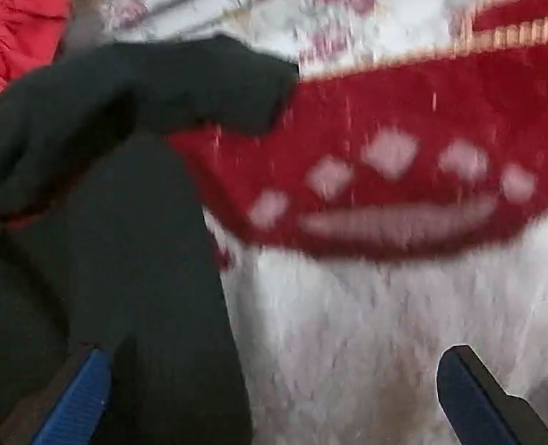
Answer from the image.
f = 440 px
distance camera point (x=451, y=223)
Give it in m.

0.157 m

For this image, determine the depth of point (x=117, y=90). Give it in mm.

211 mm

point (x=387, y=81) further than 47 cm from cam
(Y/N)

N

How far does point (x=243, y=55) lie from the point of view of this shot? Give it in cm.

23.8 cm

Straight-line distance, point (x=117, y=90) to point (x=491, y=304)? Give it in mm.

196 mm

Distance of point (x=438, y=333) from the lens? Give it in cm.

13.2 cm

